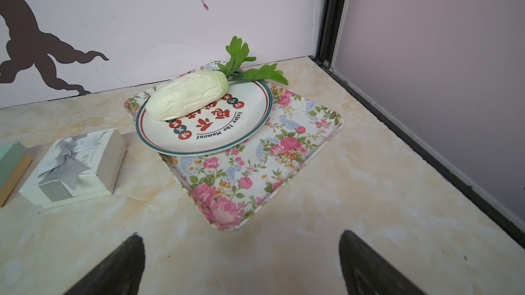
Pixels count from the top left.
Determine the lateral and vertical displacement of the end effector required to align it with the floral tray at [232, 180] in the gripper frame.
Left 1.2 cm; down 6.3 cm.

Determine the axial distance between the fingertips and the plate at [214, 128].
About 19.7 cm.

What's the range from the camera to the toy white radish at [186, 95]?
About 29.4 cm.

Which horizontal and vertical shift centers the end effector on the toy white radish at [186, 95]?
Left 8.3 cm; up 0.1 cm.

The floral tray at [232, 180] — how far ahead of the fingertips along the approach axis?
About 12.1 cm.

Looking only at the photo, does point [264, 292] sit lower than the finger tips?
Yes.

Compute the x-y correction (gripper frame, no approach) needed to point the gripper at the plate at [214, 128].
Left 4.1 cm; down 3.8 cm.

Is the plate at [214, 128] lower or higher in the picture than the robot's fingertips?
Higher.

